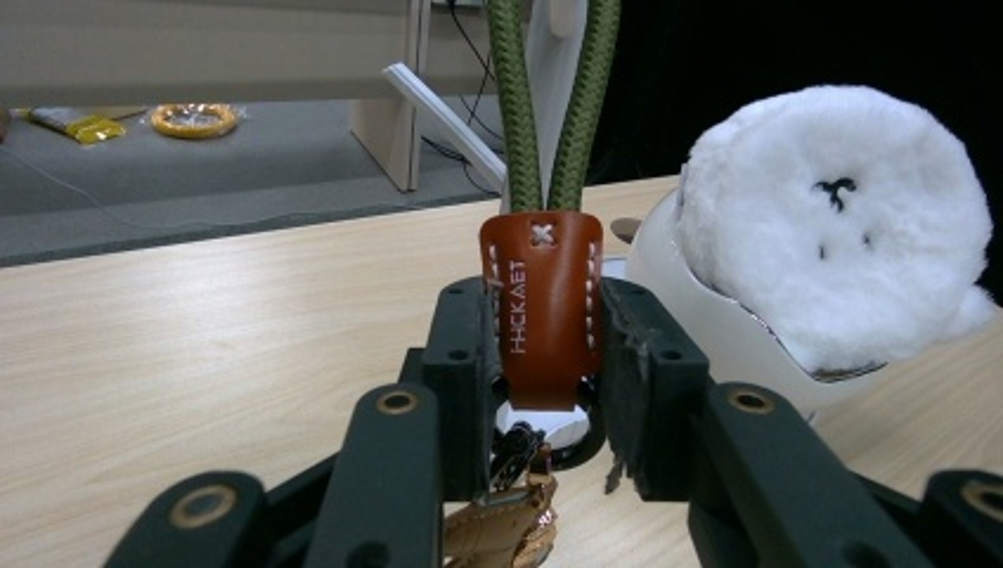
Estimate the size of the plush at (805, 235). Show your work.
True size ≈ 14.4 cm
Edges: (689, 265), (983, 191)
Apparent size = √((983 − 689)² + (265 − 191)²) = 303 px
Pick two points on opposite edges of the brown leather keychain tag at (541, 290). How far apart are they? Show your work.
True size ≈ 3.7 cm
Edges: (541, 211), (541, 408)
Apparent size = 408 − 211 = 197 px
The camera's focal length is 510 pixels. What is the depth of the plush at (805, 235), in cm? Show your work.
Distance = focal length × true size / apparent size = 510 × 14.4 / 303 = 24.2 cm
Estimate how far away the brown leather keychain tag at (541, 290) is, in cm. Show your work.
Distance = focal length × true size / apparent size = 510 × 3.7 / 197 = 9.6 cm
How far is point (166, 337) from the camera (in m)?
0.266
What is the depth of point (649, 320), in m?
0.087
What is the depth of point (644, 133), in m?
1.170
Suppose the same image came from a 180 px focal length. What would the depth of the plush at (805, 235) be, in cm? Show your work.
Distance = focal length × true size / apparent size = 180 × 14.4 / 303 = 8.6 cm
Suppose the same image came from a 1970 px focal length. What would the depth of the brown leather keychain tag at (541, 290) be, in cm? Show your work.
Distance = focal length × true size / apparent size = 1970 × 3.7 / 197 = 37.0 cm
